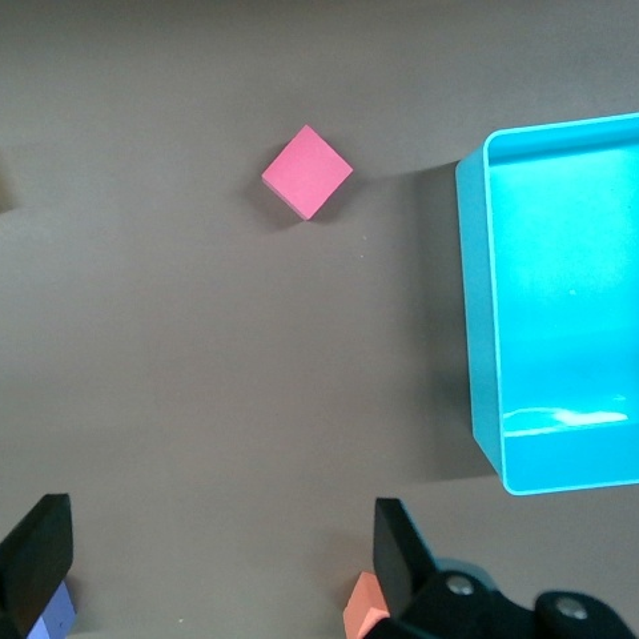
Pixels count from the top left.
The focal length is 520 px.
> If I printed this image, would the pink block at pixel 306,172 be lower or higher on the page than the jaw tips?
higher
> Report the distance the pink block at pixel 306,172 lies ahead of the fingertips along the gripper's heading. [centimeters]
32.5 cm
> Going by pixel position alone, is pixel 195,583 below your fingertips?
yes
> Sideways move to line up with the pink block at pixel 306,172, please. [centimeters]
5.5 cm to the right
